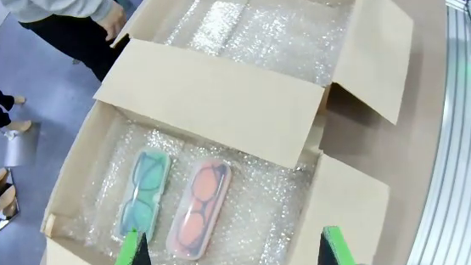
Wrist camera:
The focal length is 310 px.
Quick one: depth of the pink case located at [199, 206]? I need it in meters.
0.491 meters.
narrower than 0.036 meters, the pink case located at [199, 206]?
No.
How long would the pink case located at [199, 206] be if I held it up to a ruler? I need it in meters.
0.171 meters.
